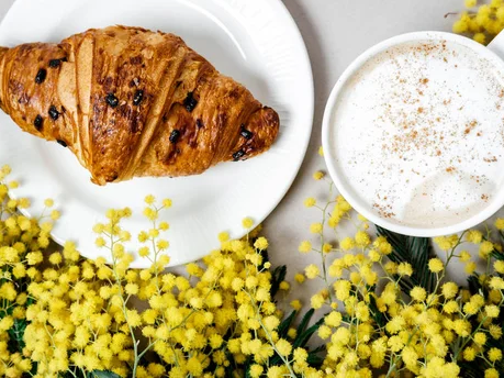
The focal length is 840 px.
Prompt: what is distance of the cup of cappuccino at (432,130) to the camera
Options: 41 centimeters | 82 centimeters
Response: 41 centimeters

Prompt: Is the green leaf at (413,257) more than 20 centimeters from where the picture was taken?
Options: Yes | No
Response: Yes

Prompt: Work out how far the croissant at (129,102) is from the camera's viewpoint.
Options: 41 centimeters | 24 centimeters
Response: 41 centimeters

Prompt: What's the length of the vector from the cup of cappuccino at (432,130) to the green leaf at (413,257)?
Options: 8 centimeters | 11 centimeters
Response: 8 centimeters

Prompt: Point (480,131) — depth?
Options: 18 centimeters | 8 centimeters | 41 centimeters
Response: 41 centimeters

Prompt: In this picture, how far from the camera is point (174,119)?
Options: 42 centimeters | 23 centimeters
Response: 42 centimeters

